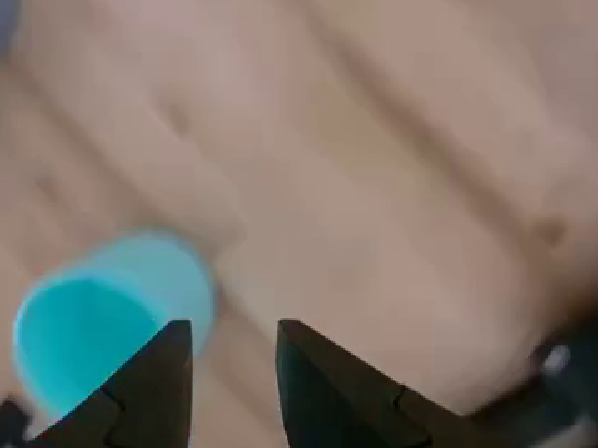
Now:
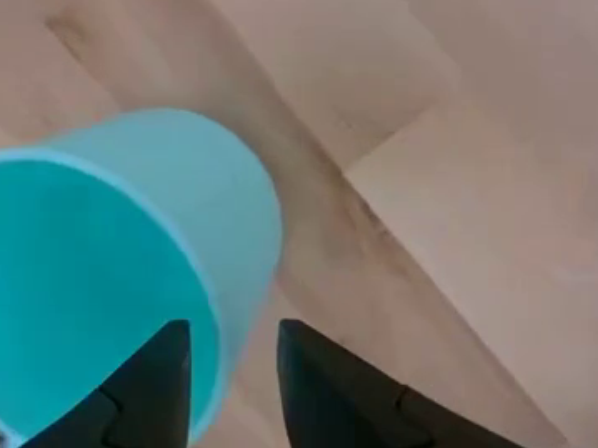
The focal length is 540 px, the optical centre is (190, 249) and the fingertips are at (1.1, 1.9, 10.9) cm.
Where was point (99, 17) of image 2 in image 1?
[60, 182]
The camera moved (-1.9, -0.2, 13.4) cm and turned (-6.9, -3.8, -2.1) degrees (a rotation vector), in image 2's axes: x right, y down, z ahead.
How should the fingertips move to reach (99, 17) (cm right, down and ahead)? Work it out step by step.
Same point in image 1: (60, 182)
Lens distortion: small
With the camera's turn undone = (60, 182) rotated by (6.9, 3.8, 2.1) degrees = (99, 112)
Disparity in y = 112 - 17 = 95 px
Pixels from centre = 112 - 249 = -137 px
Depth = (focal length × move down - pixels from centre × move ahead) / disparity = (540 × (-0.2) - (-137) × 13.4) / 95 = (-108 - (-1835.8)) / 95 = 1727.8 / 95 = 18.2 cm
Right of the camera = (x - centre x) × depth / focal length = (99 - 190) × 18.2 / 540 = -3.1 cm
Down from the camera = (y - centre y) × depth / focal length = (17 - 249) × 18.2 / 540 = -7.8 cm
Offset = (right, down, depth) - fingertips = (-3.1, -7.8, 18.2) - (1.1, 1.9, 10.9) = (-4.2, -9.7, 7.3) cm
If I closed now, would that point be between the fingertips? no
